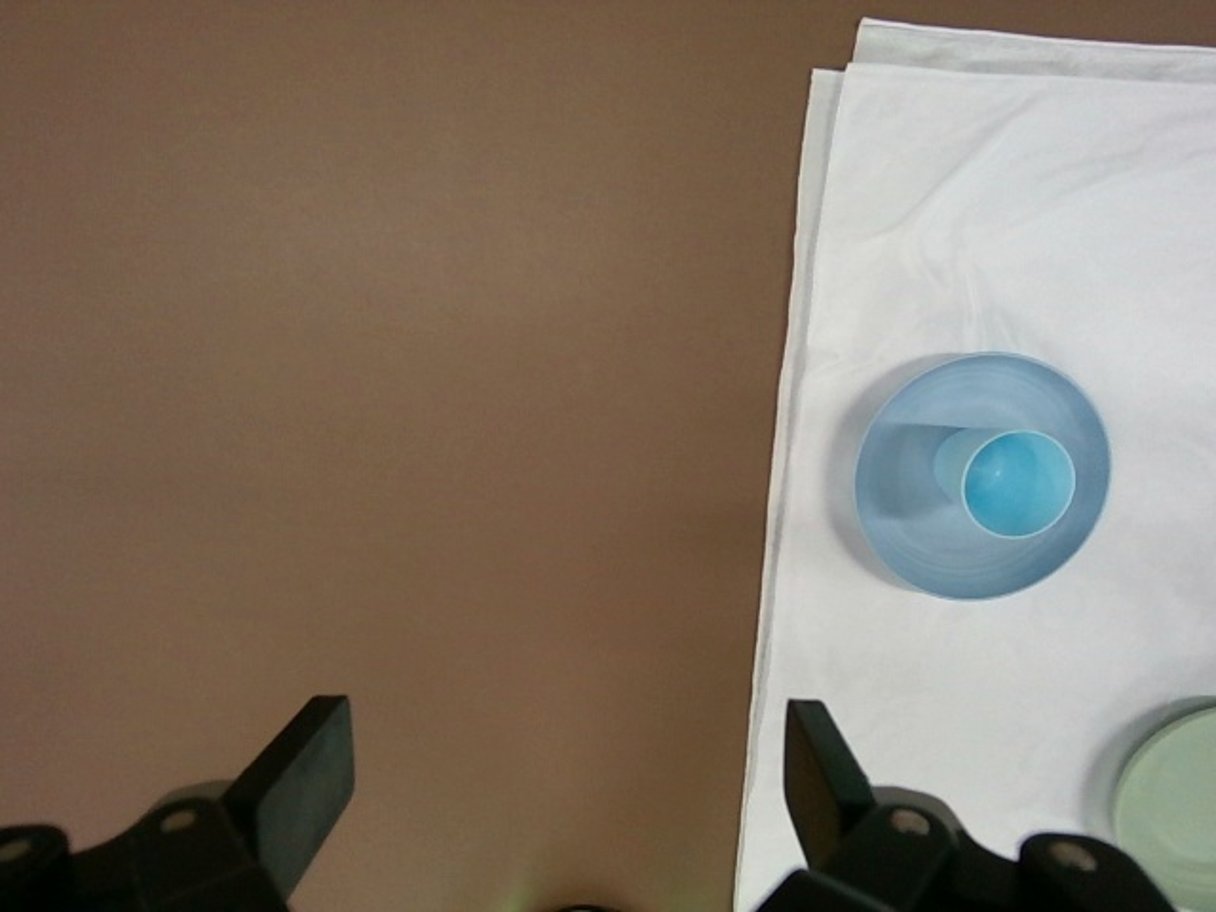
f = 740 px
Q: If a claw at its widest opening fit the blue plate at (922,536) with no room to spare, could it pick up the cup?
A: yes
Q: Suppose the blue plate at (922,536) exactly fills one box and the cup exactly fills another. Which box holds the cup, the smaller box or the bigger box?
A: the smaller box
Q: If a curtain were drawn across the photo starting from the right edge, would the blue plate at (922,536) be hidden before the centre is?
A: yes
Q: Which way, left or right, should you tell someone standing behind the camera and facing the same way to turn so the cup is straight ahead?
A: right
